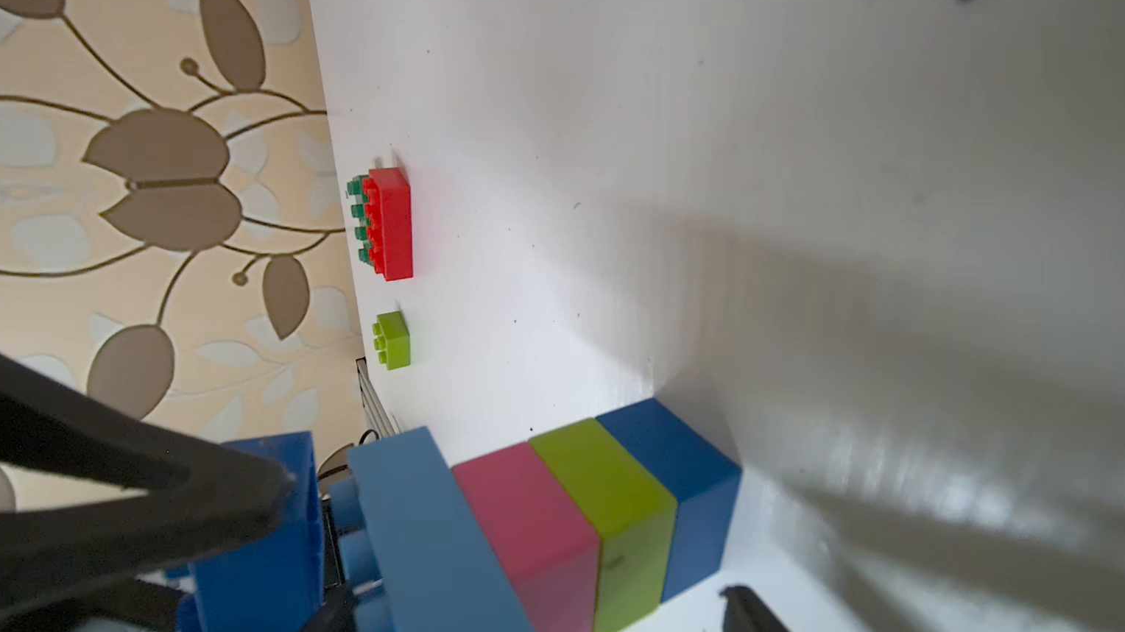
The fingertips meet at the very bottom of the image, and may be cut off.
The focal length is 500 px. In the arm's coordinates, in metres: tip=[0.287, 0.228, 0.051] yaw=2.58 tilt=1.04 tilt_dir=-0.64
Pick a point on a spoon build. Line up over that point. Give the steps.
Spoon build: at (528, 535)
Where the gripper would land: (552, 614)
Error right in the picture ≈ -0.001 m
Error up in the picture ≈ 0.020 m
Picture right, in the arm's axes = (cos(yaw), sin(yaw)) = (cos(2.58), sin(2.58)) = (-0.846, 0.533)
Picture up, in the arm's axes = (-sin(yaw), cos(yaw)) = (-0.533, -0.846)
Move = error right × picture right + error up × picture up = -0.001 × (-0.846, 0.533) + 0.020 × (-0.533, -0.846) = (-0.010, -0.017) m
Target = tip + move = (0.287, 0.228) + (-0.010, -0.017) = (0.277, 0.211) m
Length of the move = √((-0.010)² + (-0.017)²) = 0.01972 m
Lined up before moving (within 0.02 m)? 0.01972 < 0.02, so yes
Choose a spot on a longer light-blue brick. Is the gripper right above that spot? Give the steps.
Longer light-blue brick: at (450, 597)
Where the gripper would land: (552, 614)
Error right in the picture ≈ 0.006 m, after correcting for the viewing angle (in raw pixels, the point is left of the landing spot)
Error up in the picture ≈ 0.021 m
Picture right, in the arm's axes = (cos(yaw), sin(yaw)) = (cos(2.58), sin(2.58)) = (-0.846, 0.533)
Picture up, in the arm's axes = (-sin(yaw), cos(yaw)) = (-0.533, -0.846)
Move = error right × picture right + error up × picture up = 0.006 × (-0.846, 0.533) + 0.021 × (-0.533, -0.846) = (-0.016, -0.015) m
Target = tip + move = (0.287, 0.228) + (-0.016, -0.015) = (0.271, 0.213) m
Length of the move = √((-0.016)² + (-0.015)²) = 0.022 m
Lined up (within 0.02 m)? 0.022 ≥ 0.02, so no
